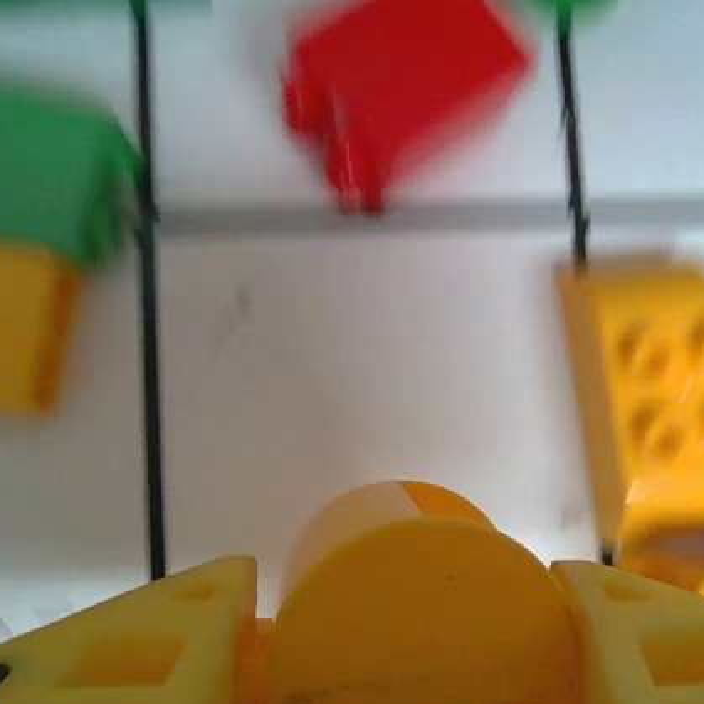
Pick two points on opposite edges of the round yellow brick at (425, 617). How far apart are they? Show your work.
True size ~ 3.2 cm
Edge pixels: (276, 617), (572, 617)
Size in pixels = 572 - 276 = 296 px
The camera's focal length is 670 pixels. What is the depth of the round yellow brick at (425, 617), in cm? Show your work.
Distance from the camera = focal length * true size / size in pixels = 670 * 3.2 / 296 = 7.2 cm
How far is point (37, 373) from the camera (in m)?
0.13
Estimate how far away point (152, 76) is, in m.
0.15
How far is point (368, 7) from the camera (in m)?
0.12
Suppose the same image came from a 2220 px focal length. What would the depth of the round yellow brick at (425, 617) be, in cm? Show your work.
Distance from the camera = focal length * true size / size in pixels = 2220 * 3.2 / 296 = 24.0 cm
